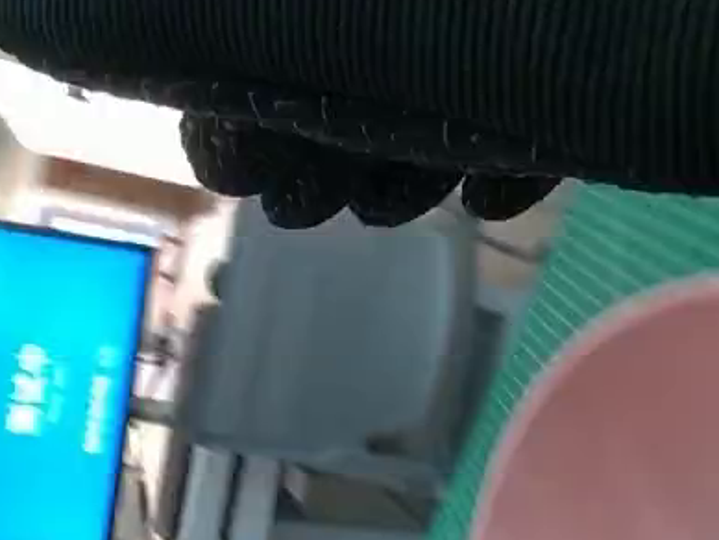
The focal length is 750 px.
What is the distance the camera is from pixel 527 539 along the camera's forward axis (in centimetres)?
23.2

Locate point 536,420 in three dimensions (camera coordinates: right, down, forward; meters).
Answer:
(0.053, 0.045, 0.227)

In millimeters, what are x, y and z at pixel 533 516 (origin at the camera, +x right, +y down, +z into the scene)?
(53, 76, 232)

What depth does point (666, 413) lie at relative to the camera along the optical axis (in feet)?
0.690

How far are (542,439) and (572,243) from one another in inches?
7.61

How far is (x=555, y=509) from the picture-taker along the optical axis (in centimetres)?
23.0

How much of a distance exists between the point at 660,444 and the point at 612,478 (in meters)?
0.018

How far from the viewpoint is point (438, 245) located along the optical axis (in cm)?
98.0

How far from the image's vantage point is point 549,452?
0.751 feet

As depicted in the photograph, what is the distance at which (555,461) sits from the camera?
0.751 ft

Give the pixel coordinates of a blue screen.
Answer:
(37,392)

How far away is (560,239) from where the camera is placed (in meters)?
0.414

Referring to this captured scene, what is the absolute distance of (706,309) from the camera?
18.2 cm
